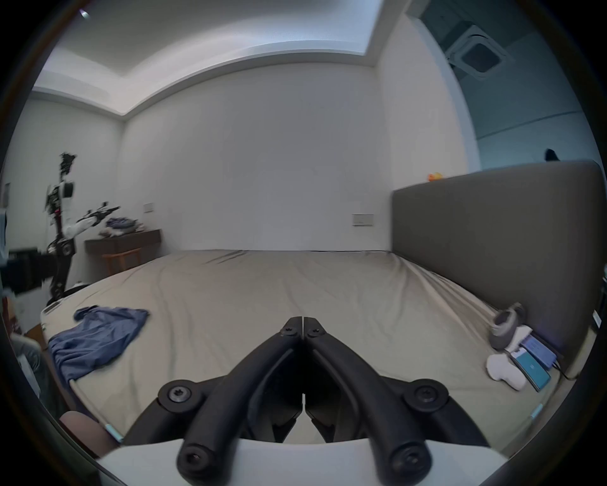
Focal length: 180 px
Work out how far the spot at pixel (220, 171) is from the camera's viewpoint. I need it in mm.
Approx. 1364 millimetres.
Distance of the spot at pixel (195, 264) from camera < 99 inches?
Yes.
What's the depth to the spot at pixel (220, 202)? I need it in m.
Approx. 1.412 metres.
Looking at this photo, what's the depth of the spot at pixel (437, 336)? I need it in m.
Approx. 0.358 metres.
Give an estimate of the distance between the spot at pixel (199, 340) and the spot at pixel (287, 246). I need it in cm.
Approx. 110.7 centimetres.
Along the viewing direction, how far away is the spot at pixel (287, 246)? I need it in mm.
Approx. 1456 millimetres.
